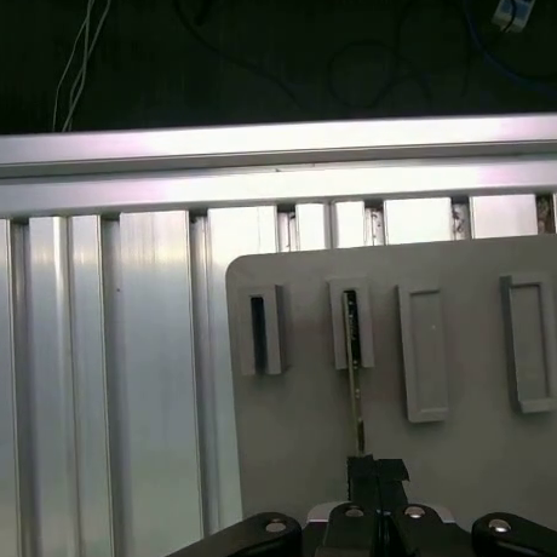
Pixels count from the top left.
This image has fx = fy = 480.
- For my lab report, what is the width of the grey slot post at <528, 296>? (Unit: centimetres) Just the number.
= 2.0
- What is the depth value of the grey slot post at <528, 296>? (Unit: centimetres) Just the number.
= 20.3
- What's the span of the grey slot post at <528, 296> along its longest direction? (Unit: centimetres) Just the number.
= 5.7
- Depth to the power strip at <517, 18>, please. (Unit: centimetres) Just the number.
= 106.8
